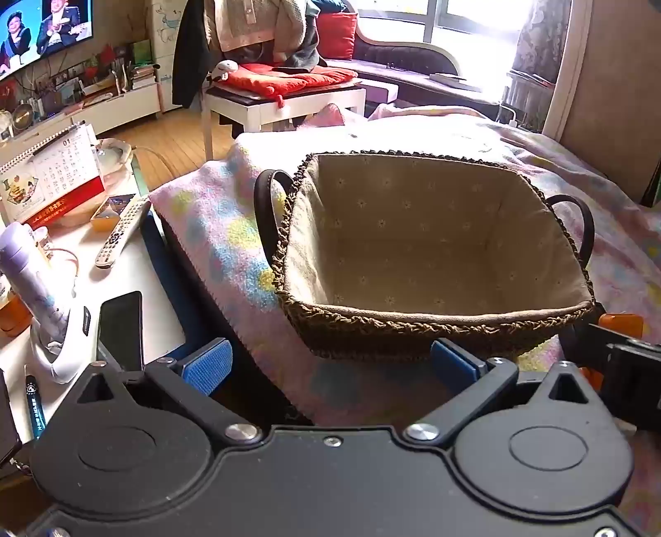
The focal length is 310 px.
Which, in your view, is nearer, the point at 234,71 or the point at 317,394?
the point at 317,394

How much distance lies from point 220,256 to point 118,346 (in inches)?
6.91

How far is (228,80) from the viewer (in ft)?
2.532

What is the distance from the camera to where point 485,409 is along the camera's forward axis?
0.067 m

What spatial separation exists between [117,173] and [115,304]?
420 millimetres

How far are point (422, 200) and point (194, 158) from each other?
52.41 inches

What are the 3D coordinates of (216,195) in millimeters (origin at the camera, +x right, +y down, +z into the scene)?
(-168, -105, 410)

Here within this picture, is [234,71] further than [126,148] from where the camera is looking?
Yes

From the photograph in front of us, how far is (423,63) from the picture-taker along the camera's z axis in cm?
145.0

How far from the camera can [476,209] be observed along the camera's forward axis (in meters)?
0.290

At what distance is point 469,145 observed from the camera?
0.590 m

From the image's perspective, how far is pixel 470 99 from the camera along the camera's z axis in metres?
1.074

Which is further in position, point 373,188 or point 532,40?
point 532,40

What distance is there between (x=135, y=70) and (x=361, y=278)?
232.9cm

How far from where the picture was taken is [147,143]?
57.68 inches

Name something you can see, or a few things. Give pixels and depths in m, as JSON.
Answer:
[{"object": "remote", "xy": [122, 229], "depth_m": 0.431}, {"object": "side table", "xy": [136, 285], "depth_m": 0.384}]

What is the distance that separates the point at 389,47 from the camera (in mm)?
1532

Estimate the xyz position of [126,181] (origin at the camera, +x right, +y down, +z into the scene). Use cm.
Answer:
(-46.3, -19.5, 55.3)
